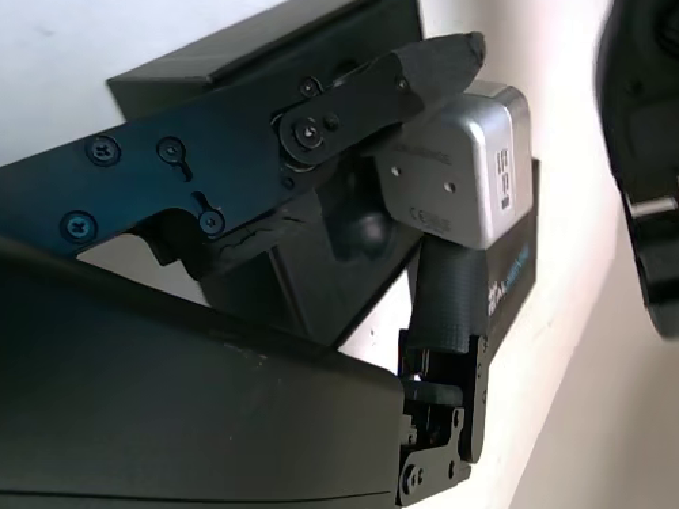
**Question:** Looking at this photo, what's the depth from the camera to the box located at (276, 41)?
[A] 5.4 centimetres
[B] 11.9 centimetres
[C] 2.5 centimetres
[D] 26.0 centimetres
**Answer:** [B]

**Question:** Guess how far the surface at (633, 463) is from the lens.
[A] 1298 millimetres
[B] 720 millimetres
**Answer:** [B]

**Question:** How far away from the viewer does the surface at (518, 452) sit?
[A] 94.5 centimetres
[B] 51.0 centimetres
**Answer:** [B]

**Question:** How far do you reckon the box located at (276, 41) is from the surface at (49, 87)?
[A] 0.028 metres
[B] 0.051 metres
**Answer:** [B]

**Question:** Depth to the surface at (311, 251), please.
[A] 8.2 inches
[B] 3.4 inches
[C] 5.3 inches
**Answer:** [C]

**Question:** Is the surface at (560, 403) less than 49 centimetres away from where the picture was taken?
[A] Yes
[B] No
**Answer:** [B]

